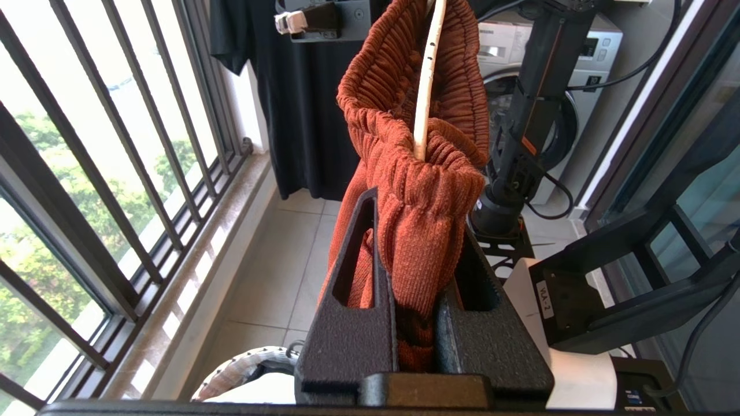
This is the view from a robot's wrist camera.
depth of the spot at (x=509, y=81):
46.9 in.
